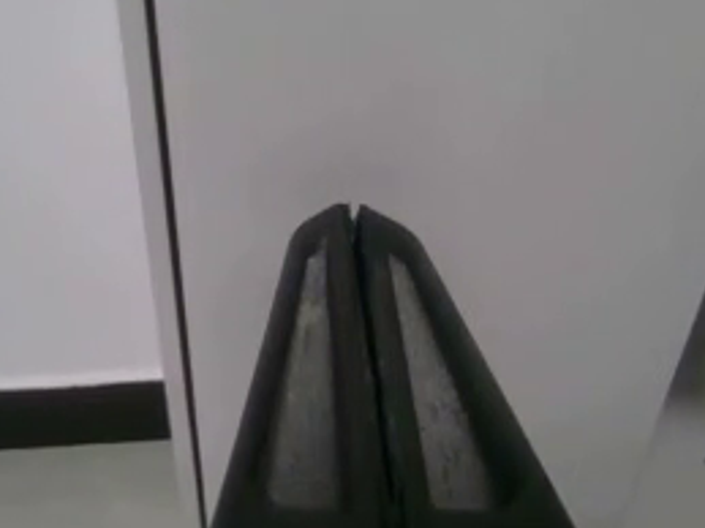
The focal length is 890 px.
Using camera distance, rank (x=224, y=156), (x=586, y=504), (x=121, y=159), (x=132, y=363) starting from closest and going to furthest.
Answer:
(x=224, y=156) → (x=586, y=504) → (x=121, y=159) → (x=132, y=363)

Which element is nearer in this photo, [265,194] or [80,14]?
[265,194]

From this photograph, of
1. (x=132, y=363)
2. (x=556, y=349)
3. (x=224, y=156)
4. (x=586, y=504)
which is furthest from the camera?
(x=132, y=363)

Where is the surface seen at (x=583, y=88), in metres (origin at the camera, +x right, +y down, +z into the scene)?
(0.088, -0.067, 0.354)

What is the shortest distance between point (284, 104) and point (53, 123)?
0.360 metres

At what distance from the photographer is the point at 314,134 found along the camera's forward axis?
1.121 ft

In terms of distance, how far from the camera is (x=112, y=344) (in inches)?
30.18

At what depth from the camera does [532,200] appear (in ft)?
1.256

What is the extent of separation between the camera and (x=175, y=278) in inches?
14.57

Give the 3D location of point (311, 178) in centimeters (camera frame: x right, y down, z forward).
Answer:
(-1.6, -3.4, 35.4)

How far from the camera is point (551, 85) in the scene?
350 mm

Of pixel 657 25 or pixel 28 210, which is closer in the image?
pixel 657 25

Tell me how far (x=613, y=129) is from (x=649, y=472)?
378 mm

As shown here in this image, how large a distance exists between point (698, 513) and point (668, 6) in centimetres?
42.9

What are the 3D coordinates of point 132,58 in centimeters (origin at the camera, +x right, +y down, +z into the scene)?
(-7.6, -7.1, 30.6)

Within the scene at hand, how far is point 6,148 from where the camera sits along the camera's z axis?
639 millimetres

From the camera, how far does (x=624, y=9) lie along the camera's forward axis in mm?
336

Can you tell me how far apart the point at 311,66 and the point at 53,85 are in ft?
1.166

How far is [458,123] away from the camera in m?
0.352

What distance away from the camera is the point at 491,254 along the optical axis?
0.397 metres

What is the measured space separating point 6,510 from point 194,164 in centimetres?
55.5

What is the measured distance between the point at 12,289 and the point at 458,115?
0.493 metres

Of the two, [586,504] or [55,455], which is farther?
[55,455]
